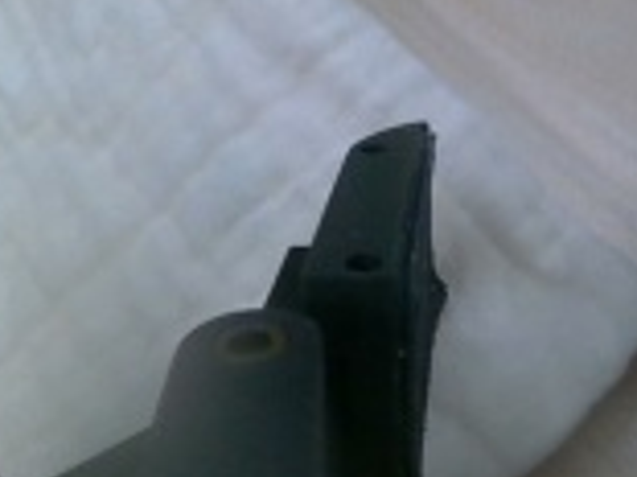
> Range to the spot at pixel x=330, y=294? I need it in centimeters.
7
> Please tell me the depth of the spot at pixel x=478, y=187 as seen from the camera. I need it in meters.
0.11
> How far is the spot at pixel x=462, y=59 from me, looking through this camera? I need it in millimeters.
135
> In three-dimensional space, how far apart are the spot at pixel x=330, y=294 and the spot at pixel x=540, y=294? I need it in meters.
0.03
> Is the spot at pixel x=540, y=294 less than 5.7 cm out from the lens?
No.
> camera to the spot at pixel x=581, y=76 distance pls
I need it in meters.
0.13
